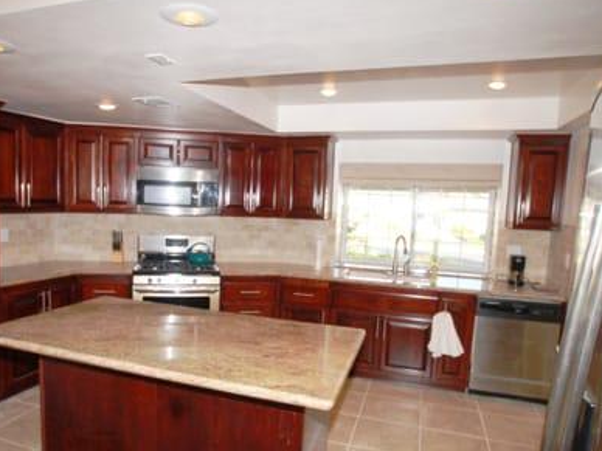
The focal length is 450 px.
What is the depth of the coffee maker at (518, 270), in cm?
411.1
